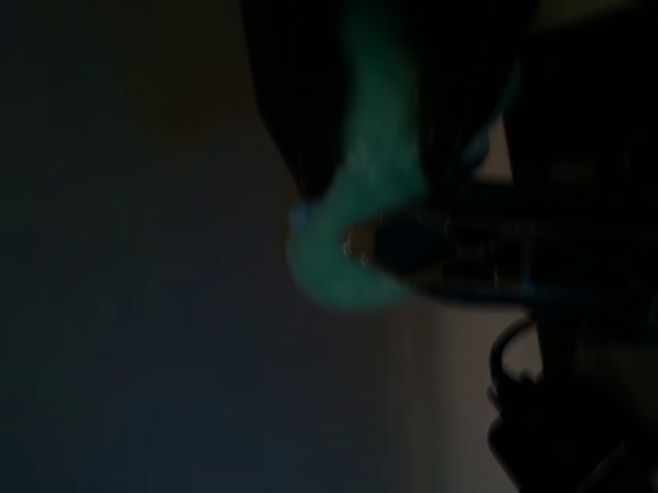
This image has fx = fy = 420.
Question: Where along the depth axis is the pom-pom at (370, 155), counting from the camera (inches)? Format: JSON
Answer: {"answer_in": 3.1}

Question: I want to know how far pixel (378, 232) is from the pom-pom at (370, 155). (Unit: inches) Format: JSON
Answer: {"answer_in": 0.7}

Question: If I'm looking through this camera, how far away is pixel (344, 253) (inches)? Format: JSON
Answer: {"answer_in": 3.6}

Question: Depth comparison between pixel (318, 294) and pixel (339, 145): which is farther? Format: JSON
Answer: {"answer": "pixel (318, 294)"}

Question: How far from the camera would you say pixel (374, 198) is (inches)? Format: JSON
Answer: {"answer_in": 3.3}

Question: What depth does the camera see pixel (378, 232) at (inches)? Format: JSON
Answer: {"answer_in": 3.4}

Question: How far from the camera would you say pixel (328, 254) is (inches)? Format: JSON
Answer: {"answer_in": 3.6}

